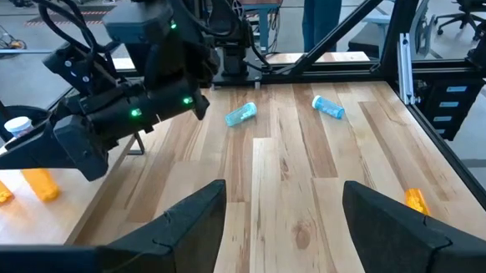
To keep the orange bottle seen at 38,178 from colliding with the blue bottle seen at 245,111, which sideways direction in the image should it not be moved, right or left?
Right

Suppose a toss meant for the orange bottle seen at 38,178 hit the blue bottle seen at 245,111 instead. Did it go wide to the right or left of the target, as seen by the camera?
Right

If you rotated this photo by 180 degrees, would the orange bottle seen at 38,178 be the higher of the two, compared with the blue bottle seen at 245,111?
Yes

If the camera were focused on the blue bottle seen at 245,111, would switching to the white cap seen at 19,123 mean focusing nearer?
Yes

Were the white cap seen at 19,123 dragged directly away from the gripper, would it drift left or right in this view?
Left

Is 'go left' good advice for getting the gripper to the white cap seen at 19,123, judging by the camera view?
Yes

